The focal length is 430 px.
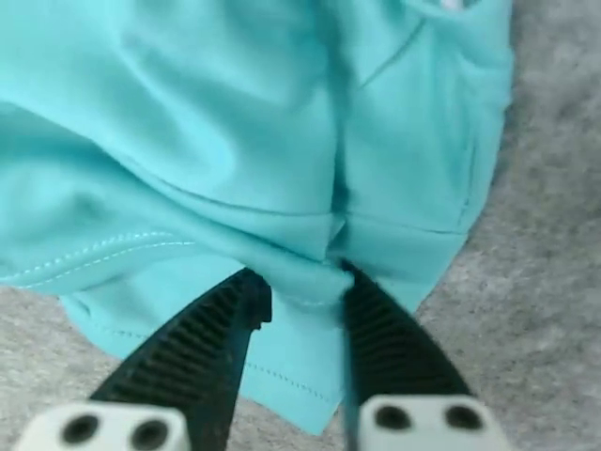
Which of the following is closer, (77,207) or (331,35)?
(331,35)

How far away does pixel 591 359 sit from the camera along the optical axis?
0.467 ft

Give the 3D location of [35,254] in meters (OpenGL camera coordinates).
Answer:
(-0.075, -0.010, -0.124)

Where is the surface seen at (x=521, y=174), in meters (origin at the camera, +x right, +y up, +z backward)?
(0.058, 0.012, -0.111)

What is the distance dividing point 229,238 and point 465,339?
0.088 metres

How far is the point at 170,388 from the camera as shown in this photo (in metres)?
0.084

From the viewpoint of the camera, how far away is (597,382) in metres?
0.148

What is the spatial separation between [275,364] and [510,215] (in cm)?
9.3

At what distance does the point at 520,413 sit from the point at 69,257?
0.167 metres

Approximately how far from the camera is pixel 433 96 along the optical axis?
0.328 feet

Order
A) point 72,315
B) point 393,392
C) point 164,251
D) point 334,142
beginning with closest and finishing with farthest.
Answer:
point 393,392 → point 334,142 → point 164,251 → point 72,315

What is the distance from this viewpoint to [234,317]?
106 millimetres

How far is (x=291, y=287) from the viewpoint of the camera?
0.393 feet

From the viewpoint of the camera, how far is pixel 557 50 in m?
0.095

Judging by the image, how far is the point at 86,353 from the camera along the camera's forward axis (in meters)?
0.171

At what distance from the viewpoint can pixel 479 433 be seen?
72 millimetres

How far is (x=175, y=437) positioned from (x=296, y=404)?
0.101 meters

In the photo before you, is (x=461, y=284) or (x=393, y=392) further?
(x=461, y=284)

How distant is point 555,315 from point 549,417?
5.3 centimetres

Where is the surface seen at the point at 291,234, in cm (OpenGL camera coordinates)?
(-0.1, -0.4, -11.3)

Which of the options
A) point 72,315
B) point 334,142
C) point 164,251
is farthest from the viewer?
point 72,315

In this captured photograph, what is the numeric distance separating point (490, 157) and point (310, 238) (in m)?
0.049

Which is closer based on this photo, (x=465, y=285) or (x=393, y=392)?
(x=393, y=392)
